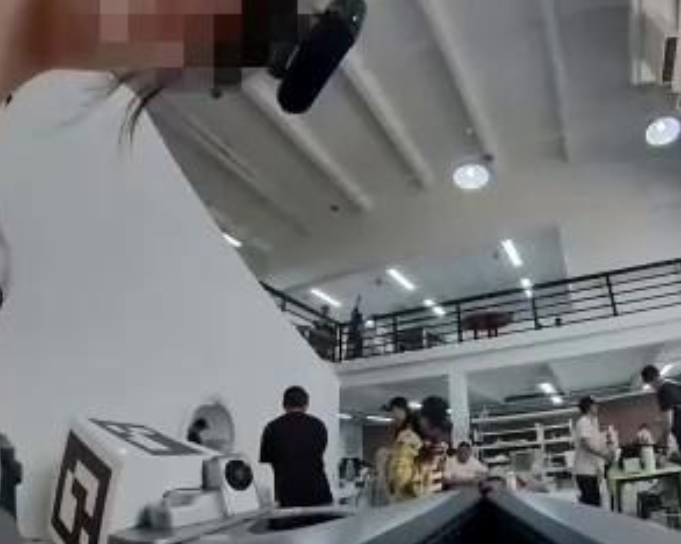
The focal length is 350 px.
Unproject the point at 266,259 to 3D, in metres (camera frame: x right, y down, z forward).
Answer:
(-1.816, -0.318, 9.222)

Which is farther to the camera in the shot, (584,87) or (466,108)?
(466,108)

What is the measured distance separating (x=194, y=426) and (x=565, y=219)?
229.90 inches

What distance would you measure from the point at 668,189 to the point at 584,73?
2.472 m

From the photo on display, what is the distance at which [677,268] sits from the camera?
11.868ft

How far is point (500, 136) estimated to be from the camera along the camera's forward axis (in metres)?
5.457

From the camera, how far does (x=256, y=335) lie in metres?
3.523

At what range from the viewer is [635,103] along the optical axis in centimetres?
386.9

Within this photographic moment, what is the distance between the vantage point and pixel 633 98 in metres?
3.834

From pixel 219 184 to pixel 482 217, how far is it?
5.200 metres

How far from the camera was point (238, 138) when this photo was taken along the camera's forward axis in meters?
6.499

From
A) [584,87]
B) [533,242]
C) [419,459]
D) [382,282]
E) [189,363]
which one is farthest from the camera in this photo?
[382,282]

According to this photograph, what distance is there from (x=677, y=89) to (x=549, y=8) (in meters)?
1.914

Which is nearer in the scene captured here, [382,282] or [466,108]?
[466,108]

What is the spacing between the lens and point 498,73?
178.95 inches

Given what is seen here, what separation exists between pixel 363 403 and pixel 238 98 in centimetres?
595.6

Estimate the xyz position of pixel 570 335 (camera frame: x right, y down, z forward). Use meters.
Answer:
(3.173, 0.871, 4.162)

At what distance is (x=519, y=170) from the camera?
19.388ft

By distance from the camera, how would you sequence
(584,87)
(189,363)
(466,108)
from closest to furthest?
(189,363) < (584,87) < (466,108)

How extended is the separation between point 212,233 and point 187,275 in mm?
493

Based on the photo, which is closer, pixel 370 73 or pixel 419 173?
pixel 370 73

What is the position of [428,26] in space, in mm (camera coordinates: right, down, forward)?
(913, -3359, 4347)

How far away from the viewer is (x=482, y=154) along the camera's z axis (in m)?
5.937
